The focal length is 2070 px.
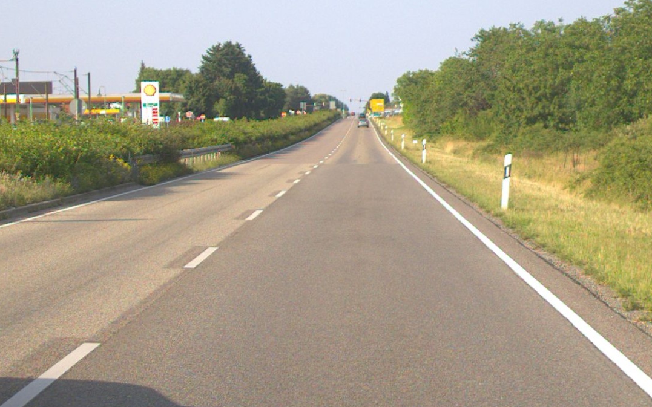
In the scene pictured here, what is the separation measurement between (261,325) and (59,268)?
6546 mm

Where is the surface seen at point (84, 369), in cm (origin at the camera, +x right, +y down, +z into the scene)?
(-153, 105, 1323)

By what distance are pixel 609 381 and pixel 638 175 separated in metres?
36.2

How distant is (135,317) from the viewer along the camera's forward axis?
16818mm

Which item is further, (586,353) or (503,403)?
(586,353)

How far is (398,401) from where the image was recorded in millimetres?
11704

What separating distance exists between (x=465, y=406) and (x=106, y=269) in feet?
37.0

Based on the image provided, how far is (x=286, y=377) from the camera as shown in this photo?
12977mm

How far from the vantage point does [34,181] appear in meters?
38.9

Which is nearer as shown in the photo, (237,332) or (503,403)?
(503,403)

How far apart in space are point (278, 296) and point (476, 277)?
3.16 metres

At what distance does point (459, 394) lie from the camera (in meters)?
12.1

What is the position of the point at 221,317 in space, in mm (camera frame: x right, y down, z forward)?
(-849, 919, 16827)

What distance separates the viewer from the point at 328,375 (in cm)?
1300

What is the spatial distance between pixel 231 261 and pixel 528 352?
32.5 ft

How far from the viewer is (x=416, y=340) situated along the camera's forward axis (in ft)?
49.2

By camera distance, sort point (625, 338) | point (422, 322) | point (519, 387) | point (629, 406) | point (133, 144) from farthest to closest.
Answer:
point (133, 144), point (422, 322), point (625, 338), point (519, 387), point (629, 406)

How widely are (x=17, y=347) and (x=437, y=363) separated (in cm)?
297

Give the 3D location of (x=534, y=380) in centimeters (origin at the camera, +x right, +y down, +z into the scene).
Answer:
(128, 108, 1274)

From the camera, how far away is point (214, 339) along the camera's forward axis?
15045mm

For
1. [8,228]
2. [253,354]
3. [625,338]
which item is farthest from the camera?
[8,228]

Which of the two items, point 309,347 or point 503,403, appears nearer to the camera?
point 503,403

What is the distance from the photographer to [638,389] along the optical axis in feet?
40.0
